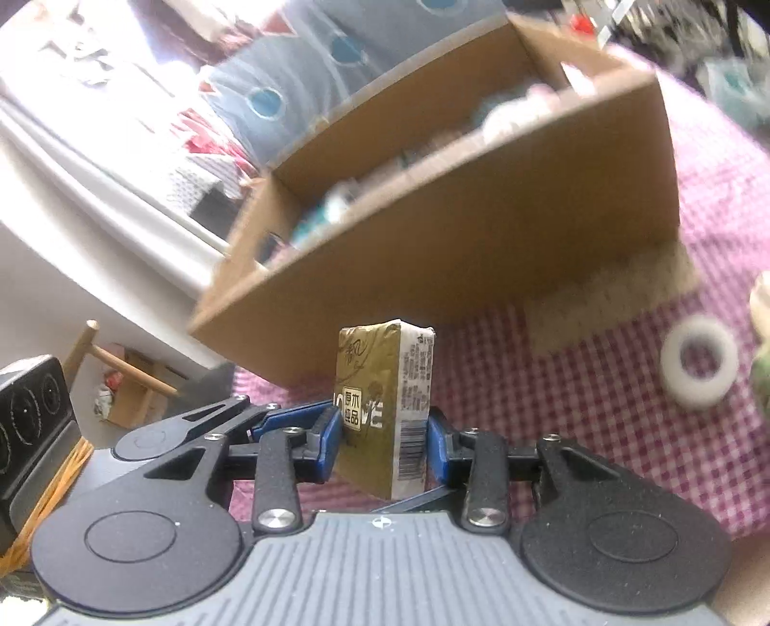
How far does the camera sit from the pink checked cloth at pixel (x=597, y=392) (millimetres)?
172 mm from the camera.

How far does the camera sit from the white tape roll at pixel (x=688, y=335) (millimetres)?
140 mm from the camera.

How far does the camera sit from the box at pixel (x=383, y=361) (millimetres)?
130 mm from the camera.

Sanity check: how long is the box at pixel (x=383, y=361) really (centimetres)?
Maybe 6.5 cm.

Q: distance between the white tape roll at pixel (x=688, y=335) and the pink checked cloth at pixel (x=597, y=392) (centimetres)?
That's roughly 6.2 cm.

